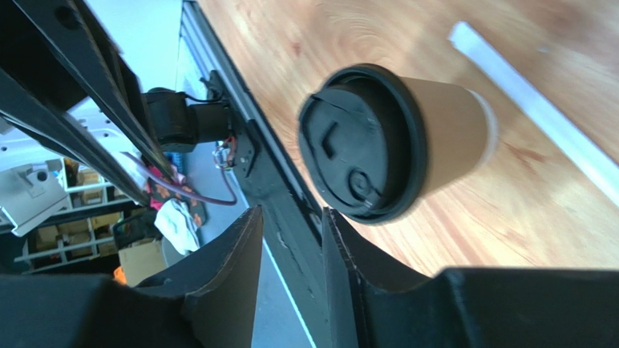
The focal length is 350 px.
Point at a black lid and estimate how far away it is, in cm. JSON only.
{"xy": [362, 127], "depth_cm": 17.1}
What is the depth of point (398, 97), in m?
0.164
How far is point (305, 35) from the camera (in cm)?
37.3
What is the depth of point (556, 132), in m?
0.190
